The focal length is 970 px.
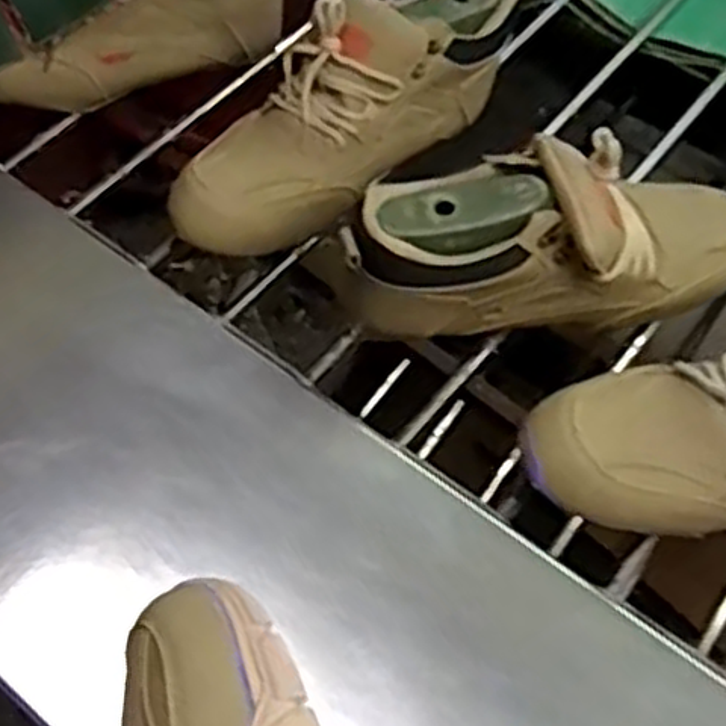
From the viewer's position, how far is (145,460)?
1.731 feet

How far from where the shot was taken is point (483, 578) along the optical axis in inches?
20.33

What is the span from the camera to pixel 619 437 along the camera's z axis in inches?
21.54

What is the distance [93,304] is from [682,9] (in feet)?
1.834

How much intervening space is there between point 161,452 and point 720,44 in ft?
1.932

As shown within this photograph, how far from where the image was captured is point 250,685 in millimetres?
370

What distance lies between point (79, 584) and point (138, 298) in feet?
0.598

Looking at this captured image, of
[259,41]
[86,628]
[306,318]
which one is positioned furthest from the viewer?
[306,318]

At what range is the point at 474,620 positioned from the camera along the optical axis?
50.7cm

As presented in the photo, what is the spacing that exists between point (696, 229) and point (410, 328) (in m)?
0.186

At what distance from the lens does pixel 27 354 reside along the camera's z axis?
56.1cm

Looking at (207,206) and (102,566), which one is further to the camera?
(207,206)

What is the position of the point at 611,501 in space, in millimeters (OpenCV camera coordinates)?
(129, 75, 554)

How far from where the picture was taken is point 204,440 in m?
0.541

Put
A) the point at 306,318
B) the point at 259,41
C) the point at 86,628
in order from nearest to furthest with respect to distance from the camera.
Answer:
the point at 86,628
the point at 259,41
the point at 306,318

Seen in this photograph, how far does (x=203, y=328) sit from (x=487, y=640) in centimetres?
23.3

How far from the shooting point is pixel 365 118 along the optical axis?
2.072 feet

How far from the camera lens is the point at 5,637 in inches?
18.36

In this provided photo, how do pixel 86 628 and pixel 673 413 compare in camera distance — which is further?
pixel 673 413

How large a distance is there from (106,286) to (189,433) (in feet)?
0.389

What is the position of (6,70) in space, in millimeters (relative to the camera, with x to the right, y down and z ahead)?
(-253, -208, 652)

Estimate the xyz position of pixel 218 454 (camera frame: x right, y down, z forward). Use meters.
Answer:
(-0.083, 0.052, 0.539)

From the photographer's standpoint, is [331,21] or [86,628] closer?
[86,628]
